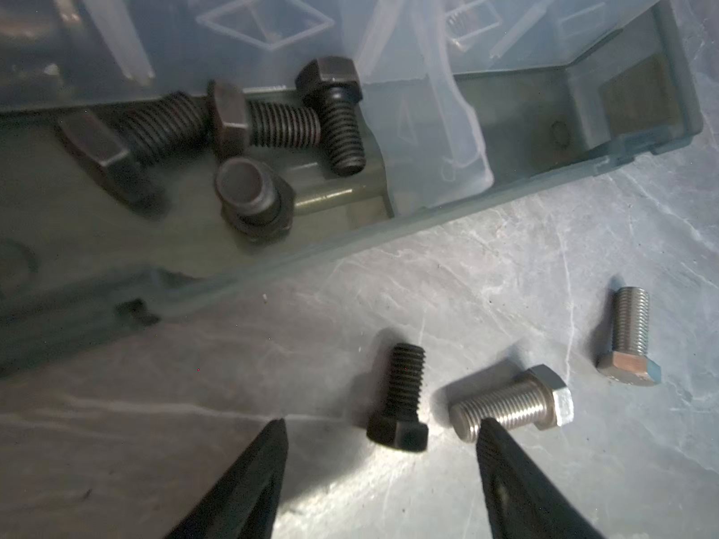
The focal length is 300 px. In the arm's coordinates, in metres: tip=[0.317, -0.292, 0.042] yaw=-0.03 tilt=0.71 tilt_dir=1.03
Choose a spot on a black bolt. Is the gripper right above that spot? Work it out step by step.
Black bolt: at (399, 396)
Spot straight below the gripper: (365, 423)
Error right in the picture ≈ 0.013 m
Error up in the picture ≈ 0.007 m
Picture right, in the arm's axes = (cos(yaw), sin(yaw)) = (cos(-0.03), sin(-0.03)) = (1.000, -0.030)
Picture up, in the arm's axes = (-sin(yaw), cos(yaw)) = (0.030, 1.000)
Move = error right × picture right + error up × picture up = 0.013 × (1.000, -0.030) + 0.007 × (0.030, 1.000) = (0.013, 0.007) m
New position = tip + move = (0.317, -0.292) + (0.013, 0.007) = (0.330, -0.285) m
Length of the move = √(0.013² + 0.007²) = 0.015 m
Lined up (within 0.02 m)? 0.015 < 0.02, so yes
